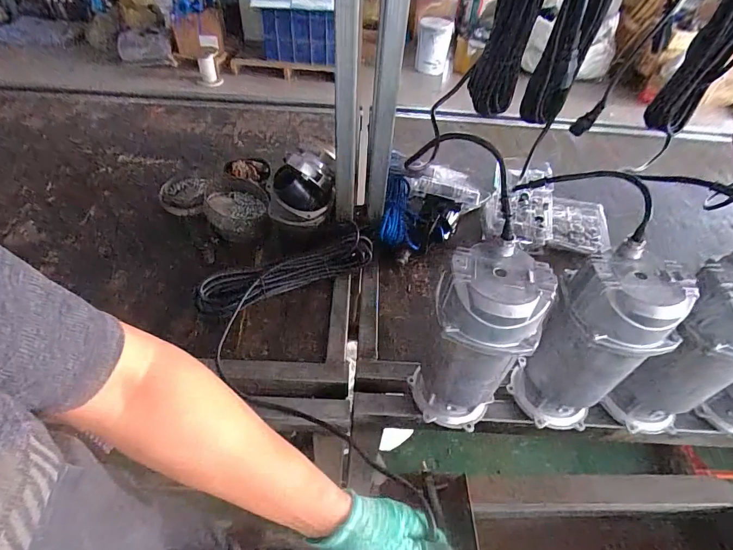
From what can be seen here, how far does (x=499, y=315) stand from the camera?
1.446 ft

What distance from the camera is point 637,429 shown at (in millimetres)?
656

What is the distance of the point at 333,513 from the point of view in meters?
0.39

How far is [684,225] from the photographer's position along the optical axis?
1081 mm

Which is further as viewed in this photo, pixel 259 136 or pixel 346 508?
pixel 259 136

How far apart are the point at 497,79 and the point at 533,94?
0.07 m

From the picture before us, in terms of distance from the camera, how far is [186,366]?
1.243ft

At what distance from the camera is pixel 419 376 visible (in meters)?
0.69

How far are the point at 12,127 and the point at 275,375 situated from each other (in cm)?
115.9

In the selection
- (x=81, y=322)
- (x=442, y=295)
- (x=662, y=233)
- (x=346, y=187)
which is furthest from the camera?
(x=662, y=233)

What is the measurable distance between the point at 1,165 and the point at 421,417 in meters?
1.33

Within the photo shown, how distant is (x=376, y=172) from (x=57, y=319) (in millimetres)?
593

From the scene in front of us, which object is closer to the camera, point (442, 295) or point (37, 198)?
point (442, 295)

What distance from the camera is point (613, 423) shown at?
0.66 metres

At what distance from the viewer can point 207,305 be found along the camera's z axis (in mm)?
757

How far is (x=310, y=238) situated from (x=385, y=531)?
60.7 centimetres

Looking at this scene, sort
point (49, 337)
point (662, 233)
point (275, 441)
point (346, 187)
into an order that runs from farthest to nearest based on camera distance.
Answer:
point (662, 233), point (346, 187), point (275, 441), point (49, 337)

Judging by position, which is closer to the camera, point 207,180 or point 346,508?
point 346,508

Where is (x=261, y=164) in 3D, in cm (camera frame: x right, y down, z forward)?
(-26.9, -28.1, 103.0)

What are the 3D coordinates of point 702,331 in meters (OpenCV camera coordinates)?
(0.419, 0.070, 0.503)

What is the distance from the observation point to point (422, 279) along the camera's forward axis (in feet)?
2.81

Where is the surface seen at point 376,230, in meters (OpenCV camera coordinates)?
(0.020, -0.094, 0.841)

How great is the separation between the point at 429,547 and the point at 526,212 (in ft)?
2.49
